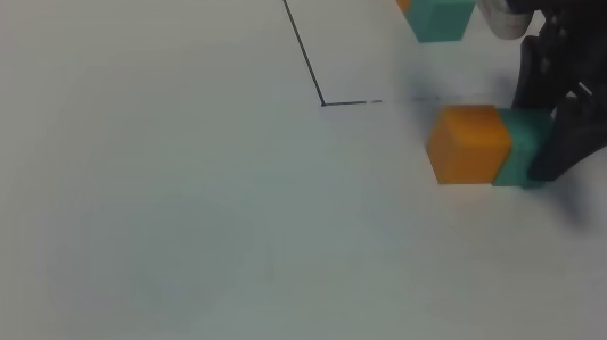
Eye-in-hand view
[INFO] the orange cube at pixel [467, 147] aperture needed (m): 0.061
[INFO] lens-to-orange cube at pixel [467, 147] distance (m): 0.468
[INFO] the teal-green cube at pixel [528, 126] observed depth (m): 0.476
